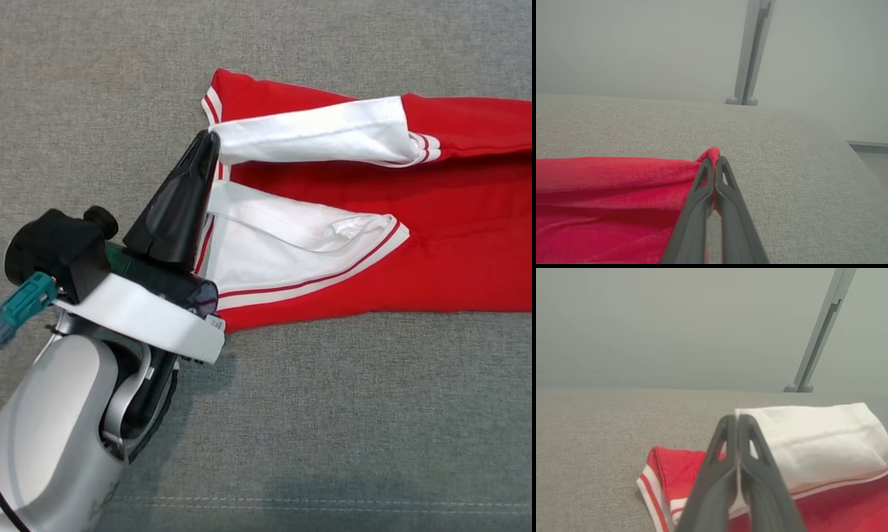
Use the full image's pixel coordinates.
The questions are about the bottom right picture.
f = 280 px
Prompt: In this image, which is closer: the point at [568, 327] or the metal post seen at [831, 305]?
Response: point at [568, 327]

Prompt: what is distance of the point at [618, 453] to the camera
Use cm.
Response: 24.4

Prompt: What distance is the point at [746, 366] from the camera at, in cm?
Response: 72.4

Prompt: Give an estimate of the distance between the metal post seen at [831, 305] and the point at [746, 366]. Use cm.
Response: 27.8

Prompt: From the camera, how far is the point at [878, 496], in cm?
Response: 24.3

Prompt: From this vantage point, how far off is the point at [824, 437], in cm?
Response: 14.9

